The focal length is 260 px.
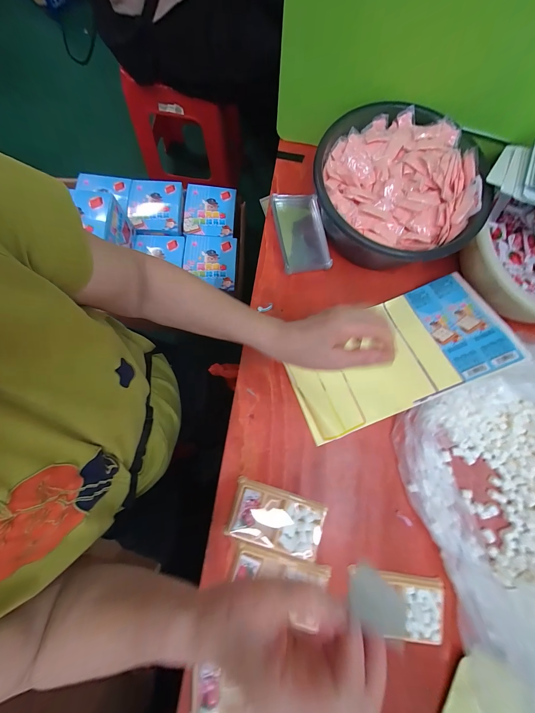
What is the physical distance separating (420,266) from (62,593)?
2.150ft

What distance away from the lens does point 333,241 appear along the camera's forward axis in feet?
1.491

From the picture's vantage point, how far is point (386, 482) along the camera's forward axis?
1.307 ft

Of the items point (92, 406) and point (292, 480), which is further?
point (292, 480)

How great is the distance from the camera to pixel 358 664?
0.497ft

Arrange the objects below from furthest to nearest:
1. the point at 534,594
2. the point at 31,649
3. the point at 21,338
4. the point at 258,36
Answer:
1. the point at 258,36
2. the point at 534,594
3. the point at 31,649
4. the point at 21,338

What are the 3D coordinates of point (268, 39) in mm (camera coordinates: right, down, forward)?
(2, -780, 629)

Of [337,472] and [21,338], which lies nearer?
[21,338]

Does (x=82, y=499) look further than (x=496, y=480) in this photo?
No

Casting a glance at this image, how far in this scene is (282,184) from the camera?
0.479 m

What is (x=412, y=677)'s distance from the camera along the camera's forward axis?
371 mm

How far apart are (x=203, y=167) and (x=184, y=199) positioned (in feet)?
2.020

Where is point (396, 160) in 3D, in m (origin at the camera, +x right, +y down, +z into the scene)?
(0.212, -0.322, 0.420)

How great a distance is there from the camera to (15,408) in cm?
18.6

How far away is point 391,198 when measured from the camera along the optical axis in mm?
410

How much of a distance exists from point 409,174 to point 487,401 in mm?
382

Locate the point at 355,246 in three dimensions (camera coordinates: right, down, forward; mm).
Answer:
(153, -190, 440)

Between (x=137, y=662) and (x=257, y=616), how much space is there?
0.153 m

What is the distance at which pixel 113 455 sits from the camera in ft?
0.976

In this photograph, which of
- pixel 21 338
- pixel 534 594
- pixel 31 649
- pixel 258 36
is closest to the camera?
pixel 21 338

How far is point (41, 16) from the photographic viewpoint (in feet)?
4.421

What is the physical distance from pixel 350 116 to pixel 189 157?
3.436ft

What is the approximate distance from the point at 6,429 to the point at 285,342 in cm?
23.8
